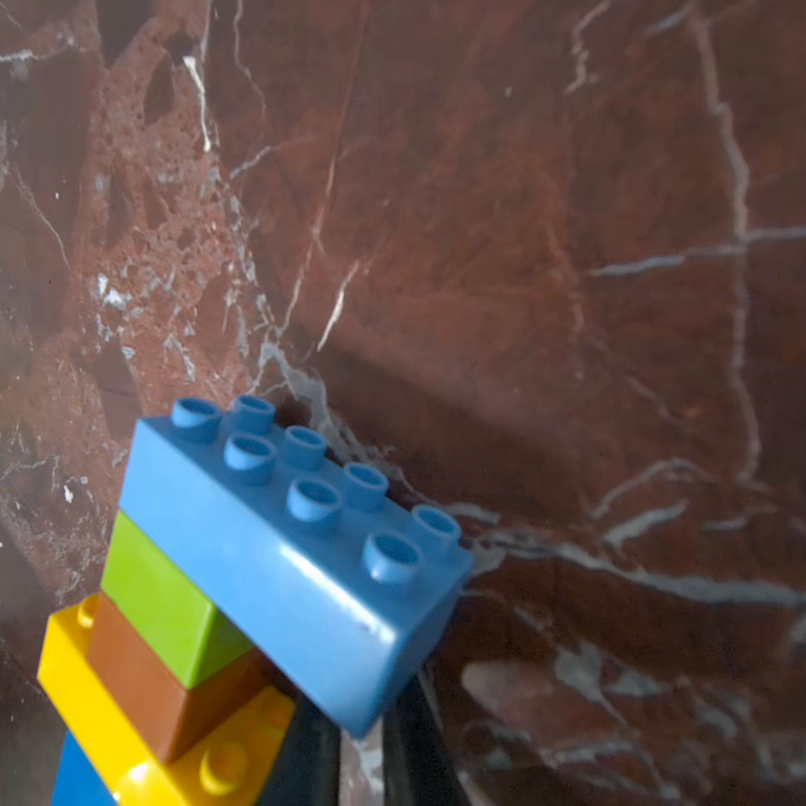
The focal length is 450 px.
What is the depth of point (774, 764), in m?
0.07
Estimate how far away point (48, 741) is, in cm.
18.1
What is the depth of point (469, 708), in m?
0.09
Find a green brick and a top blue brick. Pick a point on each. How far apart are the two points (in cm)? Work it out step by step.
Green brick: pixel (192, 636), depth ≈ 8.4 cm
Top blue brick: pixel (335, 575), depth ≈ 6.7 cm
Gap across the image ≈ 3.2 cm
Depth gap = 8.4 − 6.7 = 1.7 cm
Total distance = √(gap across the image² + depth gap²) = √(3.2² + 1.7²) = 3.6 cm
